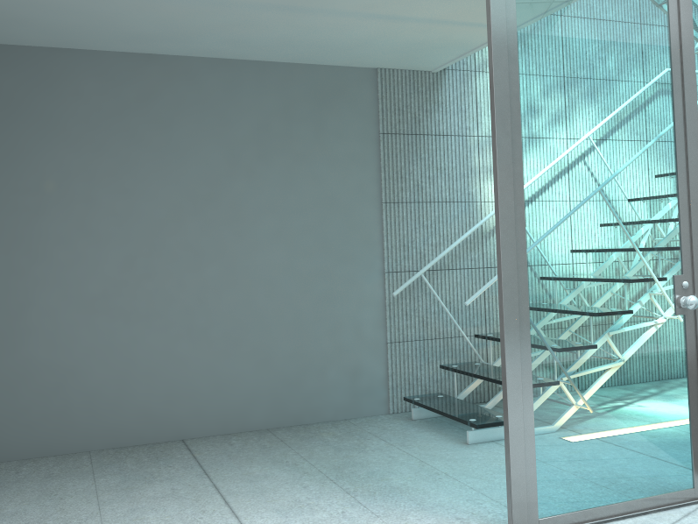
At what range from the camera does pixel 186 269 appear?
4109 millimetres

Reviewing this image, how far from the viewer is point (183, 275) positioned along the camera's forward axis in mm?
4105

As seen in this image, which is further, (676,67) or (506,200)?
(676,67)

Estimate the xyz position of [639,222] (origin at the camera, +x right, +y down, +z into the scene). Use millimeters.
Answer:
(1025, -140, 2687)

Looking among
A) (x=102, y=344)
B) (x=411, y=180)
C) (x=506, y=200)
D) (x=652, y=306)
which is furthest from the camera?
(x=411, y=180)

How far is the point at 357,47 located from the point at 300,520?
238 centimetres

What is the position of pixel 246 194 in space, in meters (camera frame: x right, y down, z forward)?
(-0.55, -0.36, 4.22)

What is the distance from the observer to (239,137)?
166 inches

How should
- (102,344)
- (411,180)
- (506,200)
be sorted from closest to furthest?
(506,200)
(102,344)
(411,180)

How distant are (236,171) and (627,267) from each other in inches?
88.8

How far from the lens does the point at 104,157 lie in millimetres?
3970

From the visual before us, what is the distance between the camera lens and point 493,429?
12.3 feet

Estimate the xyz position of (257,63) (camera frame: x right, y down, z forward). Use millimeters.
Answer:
(-500, -1090, 4240)

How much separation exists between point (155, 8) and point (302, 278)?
5.43ft

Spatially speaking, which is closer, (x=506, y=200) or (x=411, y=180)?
(x=506, y=200)

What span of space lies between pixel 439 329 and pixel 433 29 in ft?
5.82

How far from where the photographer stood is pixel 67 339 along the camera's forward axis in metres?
3.92

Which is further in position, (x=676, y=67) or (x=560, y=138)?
(x=676, y=67)

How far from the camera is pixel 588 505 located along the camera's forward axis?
260 cm

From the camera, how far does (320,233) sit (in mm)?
4361

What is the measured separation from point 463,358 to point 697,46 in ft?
7.89

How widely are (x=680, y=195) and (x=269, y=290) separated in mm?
2258

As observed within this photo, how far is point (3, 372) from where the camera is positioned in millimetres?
3817
